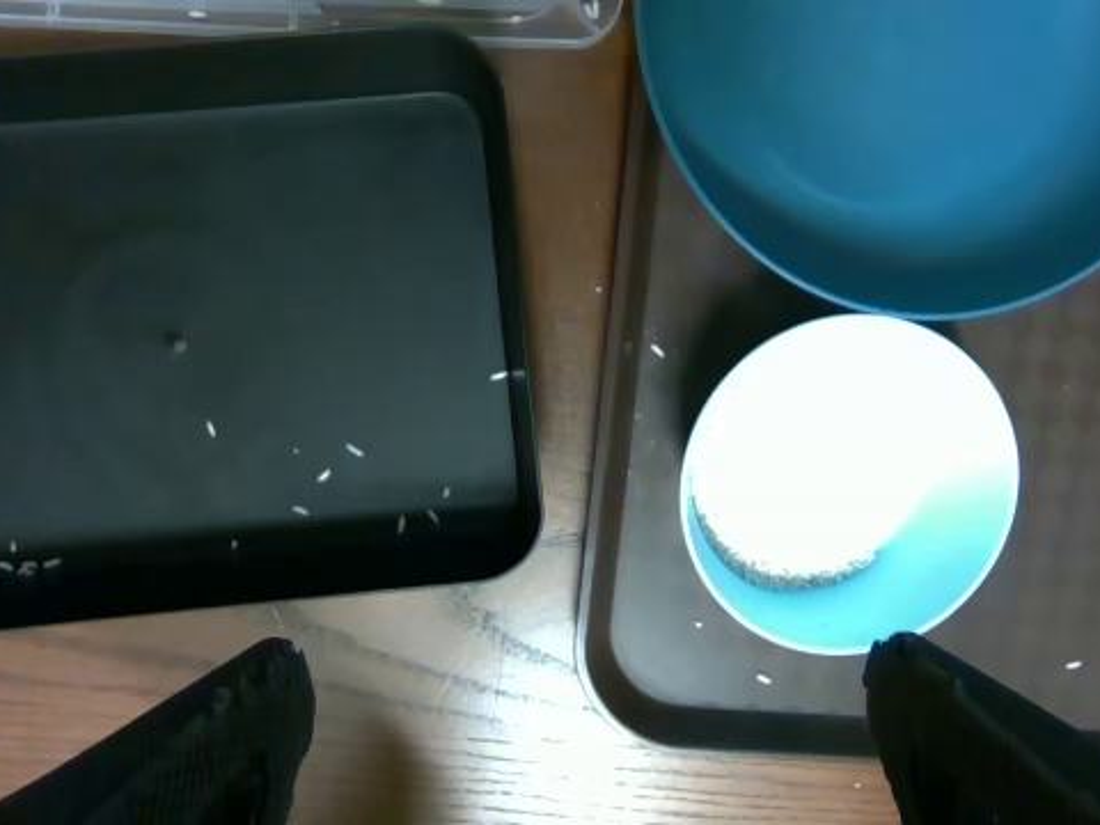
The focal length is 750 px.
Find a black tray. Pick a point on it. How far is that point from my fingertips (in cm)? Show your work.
Where the fingertips would meet: at (575, 677), depth ≈ 9.5 cm
Black tray: at (182, 237), depth ≈ 27.9 cm
Forward = object depth - fingertip depth = 27.9 - 9.5 = 18.4 cm
Right of the fingertips ≈ -15.0 cm
Down from the fingertips ≈ -10.0 cm
Straight-line distance = sqrt(forward^2 + right^2 + down^2) = sqrt(18.4^2 + (-15.0)^2 + (-10.0)^2) = 25.8 cm
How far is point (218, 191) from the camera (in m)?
0.28
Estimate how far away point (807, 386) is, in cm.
28.4
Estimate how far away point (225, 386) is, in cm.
28.7
